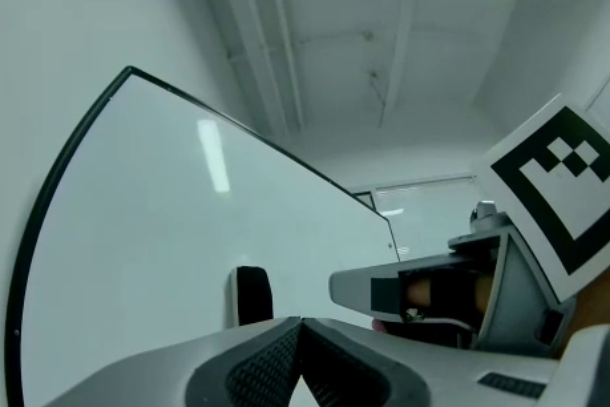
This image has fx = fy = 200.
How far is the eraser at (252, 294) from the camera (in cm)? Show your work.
Physical span ~ 5.7 cm
Edges: (232, 296), (271, 294)
Apparent span = sqrt((271 - 232)**2 + (296 - 294)**2) = 39 px
Distance = focal length * physical span / apparent span = 200 * 5.7 / 39 = 29.2 cm
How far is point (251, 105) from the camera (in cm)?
207.1
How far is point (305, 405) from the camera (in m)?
0.269
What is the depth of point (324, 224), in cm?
55.4
